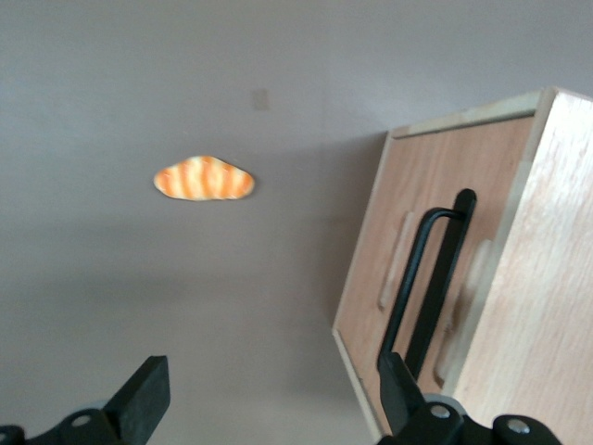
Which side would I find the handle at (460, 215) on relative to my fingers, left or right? Going by the photo, right.
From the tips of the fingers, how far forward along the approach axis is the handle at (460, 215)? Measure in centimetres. About 14.4cm, forward only.
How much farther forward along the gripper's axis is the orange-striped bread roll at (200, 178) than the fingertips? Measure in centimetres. Roughly 35.2cm ahead of the tips.
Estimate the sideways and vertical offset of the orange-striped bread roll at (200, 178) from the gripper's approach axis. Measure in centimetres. The gripper should go 12.3cm to the left and 6.4cm up.
